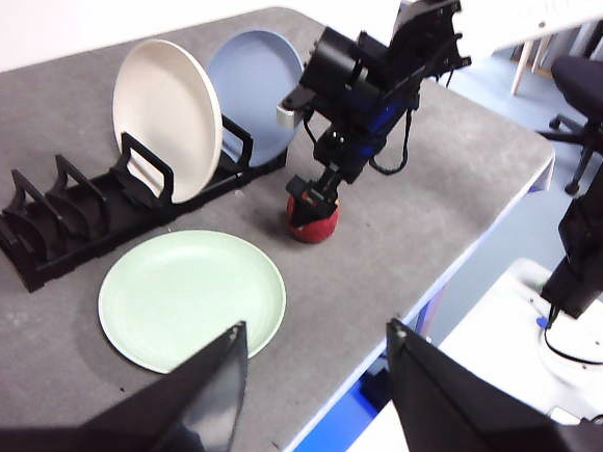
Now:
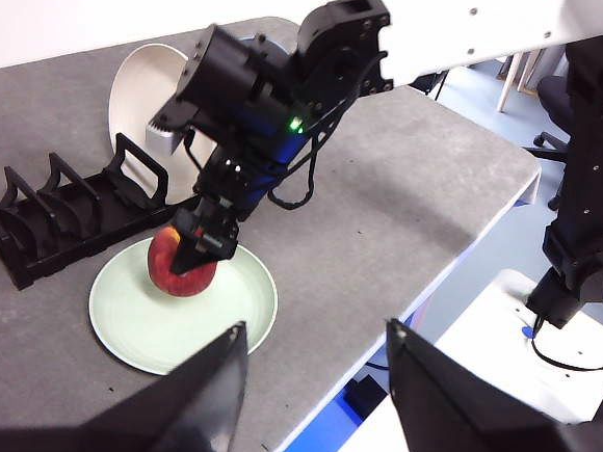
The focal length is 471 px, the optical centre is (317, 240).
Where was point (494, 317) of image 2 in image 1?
[507, 308]
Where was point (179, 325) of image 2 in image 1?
[188, 324]
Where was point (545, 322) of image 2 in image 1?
[560, 312]
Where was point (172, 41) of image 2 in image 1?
[171, 36]
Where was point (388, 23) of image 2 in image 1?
moved
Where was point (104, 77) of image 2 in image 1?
[109, 75]
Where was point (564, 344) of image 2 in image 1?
[580, 334]
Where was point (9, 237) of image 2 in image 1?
[18, 240]
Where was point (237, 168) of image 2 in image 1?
moved
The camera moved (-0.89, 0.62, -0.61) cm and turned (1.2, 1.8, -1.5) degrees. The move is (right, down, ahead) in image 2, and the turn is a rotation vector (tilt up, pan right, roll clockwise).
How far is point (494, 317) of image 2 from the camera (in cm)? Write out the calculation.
Same point in image 1: (507, 308)
Lens distortion: small
Corrected for the turn = (507, 308) rotated by (-1.2, -1.8, 1.5) degrees = (489, 322)
Shift in x = 489 - 494 = -5 px, too small to triangulate
Depth ≈ 64.0 cm
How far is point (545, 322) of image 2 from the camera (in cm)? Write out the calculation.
Same point in image 1: (560, 312)
Lens distortion: small
Corrected for the turn = (560, 312) rotated by (-1.2, -1.8, 1.5) degrees = (540, 327)
Shift in x = 540 - 545 = -5 px, too small to triangulate
Depth ≈ 64.7 cm
